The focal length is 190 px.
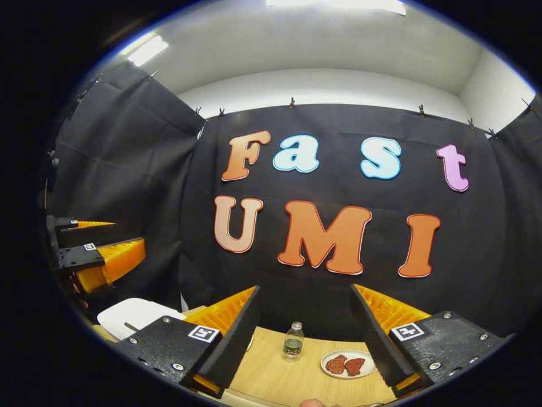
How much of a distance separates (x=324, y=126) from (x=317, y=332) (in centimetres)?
117.3

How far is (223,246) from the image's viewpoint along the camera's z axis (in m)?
0.952

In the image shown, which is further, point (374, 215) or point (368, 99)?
point (368, 99)

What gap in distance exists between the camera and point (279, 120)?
3.204 ft

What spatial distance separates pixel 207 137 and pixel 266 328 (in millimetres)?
1441

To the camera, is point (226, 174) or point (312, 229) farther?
point (226, 174)

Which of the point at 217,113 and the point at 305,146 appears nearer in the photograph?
the point at 305,146

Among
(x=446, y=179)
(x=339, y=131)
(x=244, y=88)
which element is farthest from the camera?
(x=244, y=88)

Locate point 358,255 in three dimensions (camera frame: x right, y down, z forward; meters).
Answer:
(0.350, 0.244, 0.647)

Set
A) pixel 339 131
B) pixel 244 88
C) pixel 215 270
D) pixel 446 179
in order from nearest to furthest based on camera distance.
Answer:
pixel 446 179, pixel 339 131, pixel 215 270, pixel 244 88

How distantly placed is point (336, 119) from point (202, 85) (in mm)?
1734

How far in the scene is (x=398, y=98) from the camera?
2.912 ft

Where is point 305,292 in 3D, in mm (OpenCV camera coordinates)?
(137, 452, 712)

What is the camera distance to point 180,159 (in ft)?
4.065

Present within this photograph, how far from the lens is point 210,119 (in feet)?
4.231

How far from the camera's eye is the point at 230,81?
1463mm

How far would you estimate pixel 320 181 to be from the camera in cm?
78.6

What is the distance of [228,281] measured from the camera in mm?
913

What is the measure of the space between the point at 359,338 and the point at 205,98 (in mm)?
2463

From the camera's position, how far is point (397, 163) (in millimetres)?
654

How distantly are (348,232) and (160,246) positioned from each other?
1.255 meters

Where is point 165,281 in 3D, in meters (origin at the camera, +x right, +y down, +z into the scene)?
(-0.827, 0.639, 1.080)

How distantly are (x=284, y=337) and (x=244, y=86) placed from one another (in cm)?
206.1
